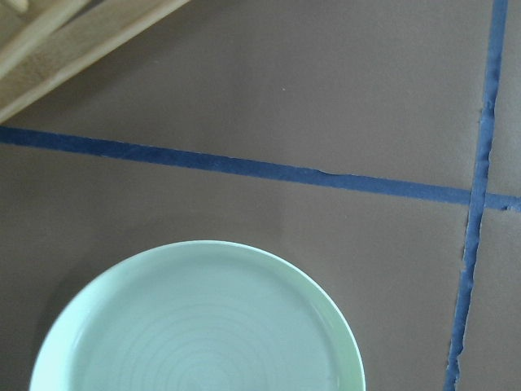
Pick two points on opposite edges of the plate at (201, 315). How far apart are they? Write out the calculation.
Real size ≈ 16.9 cm
Edges: (59, 316), (342, 316)
Size in the image = 342 − 59 = 283 px
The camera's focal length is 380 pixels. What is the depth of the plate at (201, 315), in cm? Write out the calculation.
Depth = focal length × real size ÷ size in the image = 380 × 16.9 ÷ 283 = 22.7 cm
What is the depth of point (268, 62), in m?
0.236
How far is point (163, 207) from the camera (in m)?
0.235
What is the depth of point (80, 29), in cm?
21.0
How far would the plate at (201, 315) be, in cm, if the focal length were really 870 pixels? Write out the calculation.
Depth = focal length × real size ÷ size in the image = 870 × 16.9 ÷ 283 = 52.0 cm
